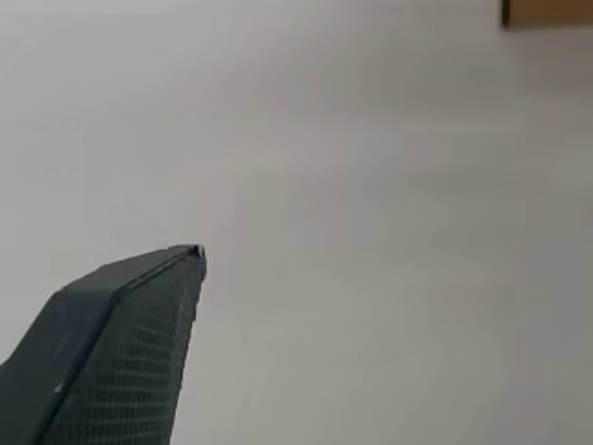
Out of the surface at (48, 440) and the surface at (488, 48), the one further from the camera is the surface at (488, 48).
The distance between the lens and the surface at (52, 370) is 6.7cm.
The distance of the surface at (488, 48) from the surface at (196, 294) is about 14.4cm.
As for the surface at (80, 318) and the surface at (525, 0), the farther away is the surface at (525, 0).
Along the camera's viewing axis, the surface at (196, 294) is 10.5cm out.
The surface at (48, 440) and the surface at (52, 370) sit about 0.7cm from each other.
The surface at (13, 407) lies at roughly 6.4cm from the camera.
